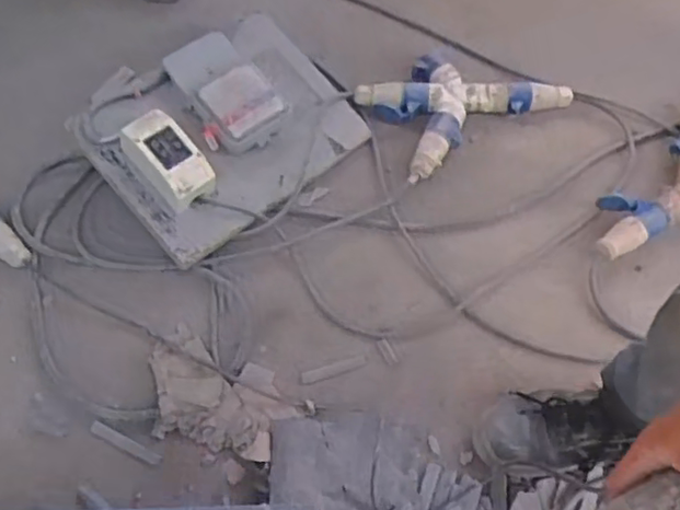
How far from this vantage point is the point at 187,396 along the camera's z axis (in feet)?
3.172

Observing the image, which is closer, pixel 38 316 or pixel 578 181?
pixel 38 316

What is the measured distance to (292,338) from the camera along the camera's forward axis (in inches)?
40.48

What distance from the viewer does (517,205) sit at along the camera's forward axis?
1123mm

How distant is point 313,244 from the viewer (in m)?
1.086

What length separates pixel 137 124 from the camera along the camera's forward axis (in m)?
1.025

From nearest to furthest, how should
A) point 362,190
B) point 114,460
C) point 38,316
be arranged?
point 114,460, point 38,316, point 362,190

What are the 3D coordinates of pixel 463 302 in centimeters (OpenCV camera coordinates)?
(19.1, 7.3, 105.5)

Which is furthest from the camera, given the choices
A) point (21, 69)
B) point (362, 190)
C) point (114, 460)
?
point (21, 69)

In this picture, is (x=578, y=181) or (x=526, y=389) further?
(x=578, y=181)

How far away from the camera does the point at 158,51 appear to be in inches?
52.06

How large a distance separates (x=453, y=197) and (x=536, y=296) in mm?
206

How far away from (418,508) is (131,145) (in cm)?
66.7

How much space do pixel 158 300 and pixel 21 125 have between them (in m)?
0.497

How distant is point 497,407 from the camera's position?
945mm

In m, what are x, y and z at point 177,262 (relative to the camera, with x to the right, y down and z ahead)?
(-0.243, 0.011, 1.033)

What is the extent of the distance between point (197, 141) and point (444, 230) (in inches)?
16.15

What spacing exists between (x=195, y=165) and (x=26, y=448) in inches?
18.73

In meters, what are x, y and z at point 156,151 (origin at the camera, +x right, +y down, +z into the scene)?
(-0.265, -0.149, 0.998)

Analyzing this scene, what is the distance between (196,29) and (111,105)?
1.065 feet

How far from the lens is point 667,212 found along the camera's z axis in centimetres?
109.8

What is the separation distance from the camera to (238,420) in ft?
3.151

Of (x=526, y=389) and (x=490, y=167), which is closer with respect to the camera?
(x=526, y=389)
